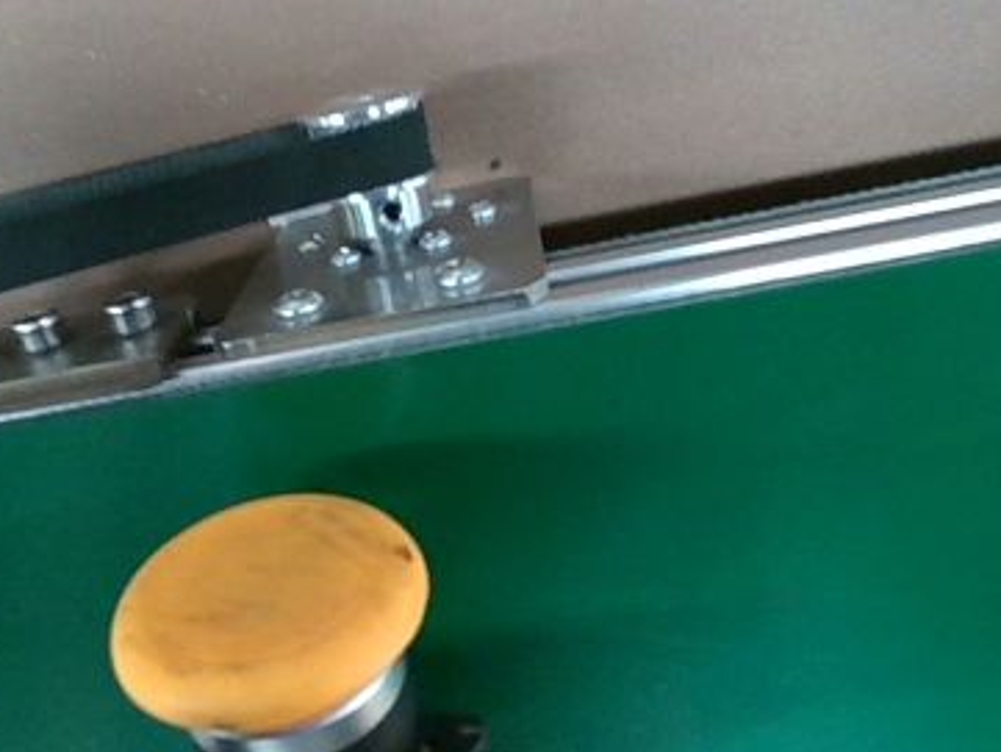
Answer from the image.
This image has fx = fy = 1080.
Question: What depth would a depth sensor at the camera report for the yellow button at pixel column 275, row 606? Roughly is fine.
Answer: 126 mm

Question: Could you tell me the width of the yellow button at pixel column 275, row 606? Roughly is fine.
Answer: 39 mm

